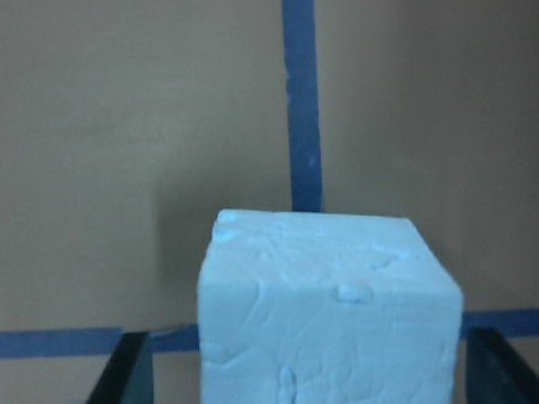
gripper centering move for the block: Right by 0.002 m and up by 0.025 m
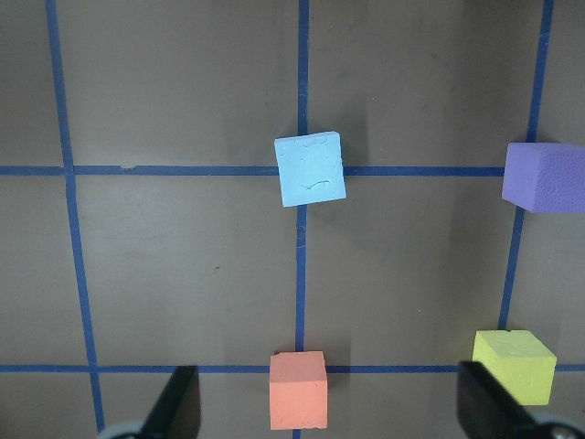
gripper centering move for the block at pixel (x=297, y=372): Left by 0.009 m and down by 0.143 m
